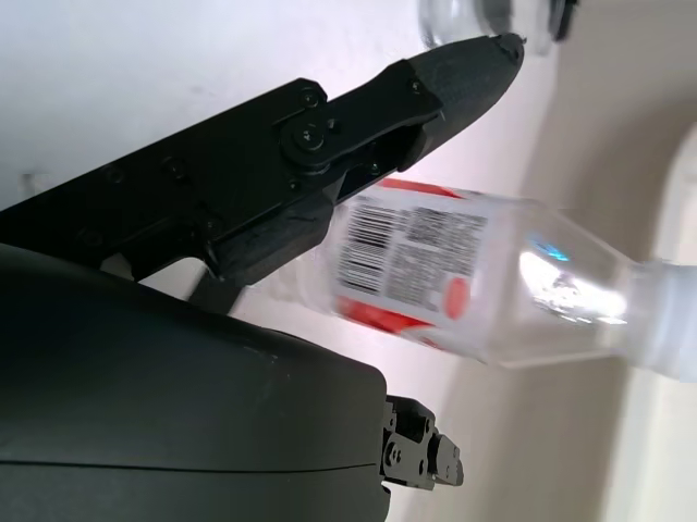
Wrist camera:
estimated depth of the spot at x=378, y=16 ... 25.7cm
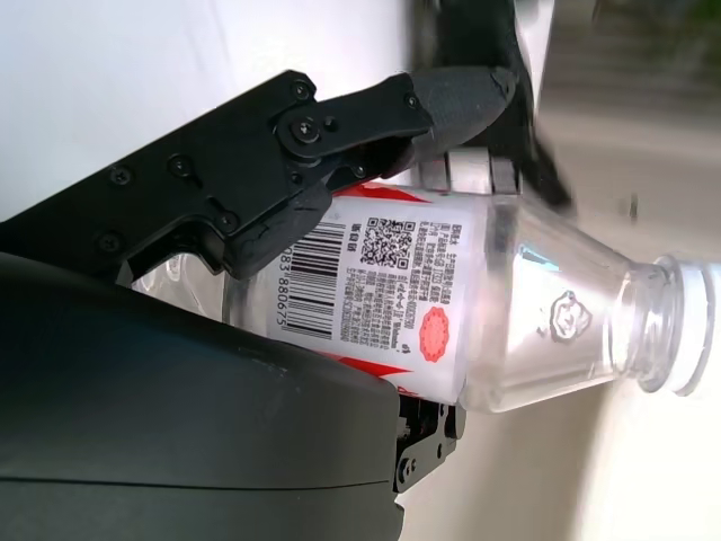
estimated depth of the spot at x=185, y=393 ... 5.7cm
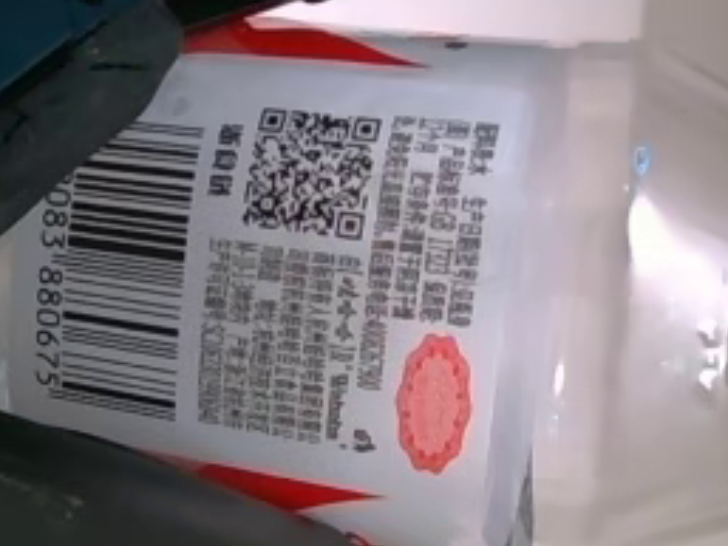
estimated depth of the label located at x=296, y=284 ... 9.4cm
